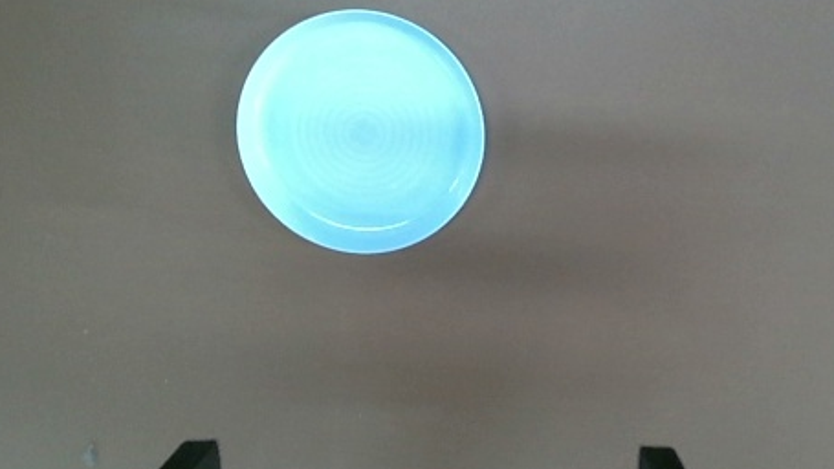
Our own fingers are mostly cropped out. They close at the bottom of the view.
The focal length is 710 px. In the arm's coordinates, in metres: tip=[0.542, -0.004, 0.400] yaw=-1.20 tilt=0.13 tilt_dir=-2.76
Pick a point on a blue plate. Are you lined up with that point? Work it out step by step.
Blue plate: at (362, 140)
Going straight down, the gripper lands at: (462, 157)
Gap right in the image ≈ -0.077 m
Gap up in the image ≈ 0.014 m
Image right, in the arm's axes = (cos(yaw), sin(yaw)) = (cos(-1.20), sin(-1.20)) = (0.362, -0.932)
Image up, in the arm's axes = (-sin(yaw), cos(yaw)) = (0.932, 0.362)
Move = gap right × image right + gap up × image up = -0.077 × (0.362, -0.932) + 0.014 × (0.932, 0.362) = (-0.015, 0.077) m
New position = tip + move = (0.542, -0.004) + (-0.015, 0.077) = (0.527, 0.073) m
Distance to move = √((-0.015)² + 0.077²) = 0.078 m
Lined up (within 0.02 m)? 0.078 ≥ 0.02, so no
